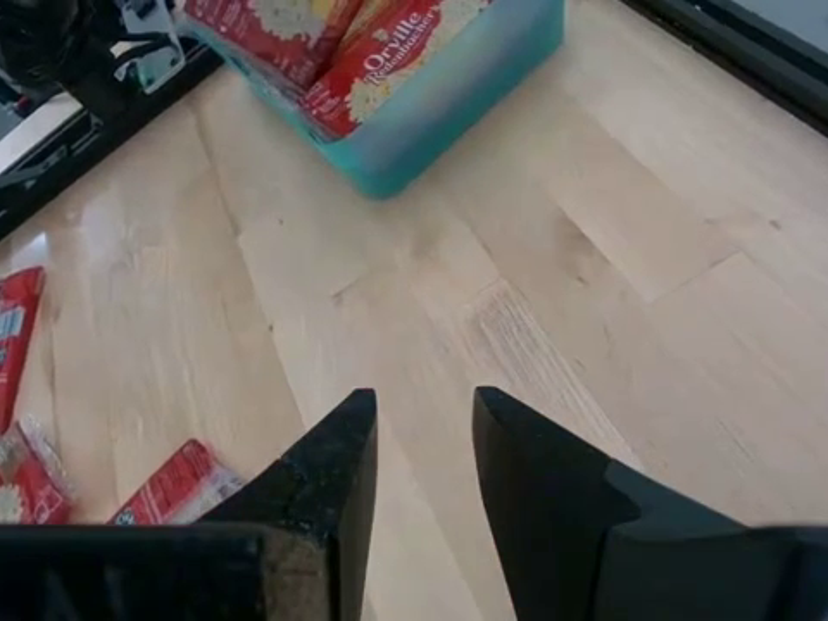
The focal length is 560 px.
(1) Is the teal basket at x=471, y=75 on the gripper's line, within 51 millimetres?
Solution: No
(2) Along the hand's own axes, what displacement gets it to the popcorn bag at x=14, y=492? Roughly is fine.
Solution: Should be 256 millimetres to the left, 195 millimetres down and 219 millimetres forward.
(3) how much further forward from fingertips to the teal basket
Roughly is fine.
Solution: 275 millimetres or so.
